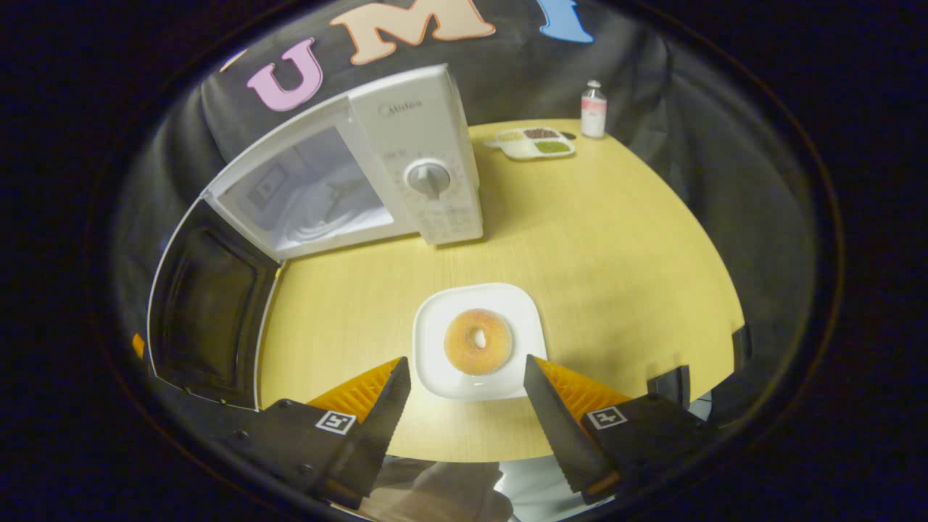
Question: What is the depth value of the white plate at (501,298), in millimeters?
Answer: About 263 mm

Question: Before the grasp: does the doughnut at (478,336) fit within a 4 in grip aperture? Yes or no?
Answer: Yes

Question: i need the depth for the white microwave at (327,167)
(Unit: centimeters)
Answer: About 38.8 cm

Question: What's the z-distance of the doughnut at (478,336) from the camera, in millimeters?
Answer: About 236 mm

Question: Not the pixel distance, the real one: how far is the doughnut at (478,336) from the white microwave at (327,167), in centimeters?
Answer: About 47.4 cm

